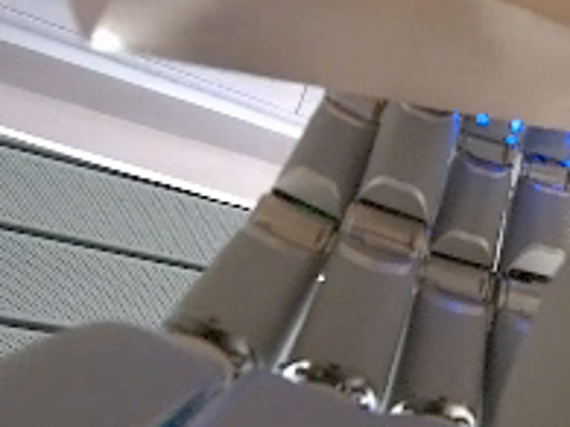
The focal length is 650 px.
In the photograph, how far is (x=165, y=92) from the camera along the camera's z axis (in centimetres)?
82.4

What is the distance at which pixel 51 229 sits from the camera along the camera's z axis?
1.630 meters

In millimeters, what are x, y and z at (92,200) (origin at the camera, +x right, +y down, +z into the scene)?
(-389, -21, 1690)

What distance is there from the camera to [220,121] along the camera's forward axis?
2.749 ft

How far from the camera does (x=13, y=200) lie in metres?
1.649

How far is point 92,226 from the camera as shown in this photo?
1.651 meters

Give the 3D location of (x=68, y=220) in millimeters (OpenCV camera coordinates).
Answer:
(-423, 21, 1646)

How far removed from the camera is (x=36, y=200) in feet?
5.455

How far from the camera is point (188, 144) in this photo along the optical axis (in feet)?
2.850

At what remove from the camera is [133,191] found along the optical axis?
5.652 feet

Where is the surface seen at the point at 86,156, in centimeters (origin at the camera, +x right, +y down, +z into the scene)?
(-21.3, -5.9, 90.4)

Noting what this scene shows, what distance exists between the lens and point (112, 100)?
84.3cm
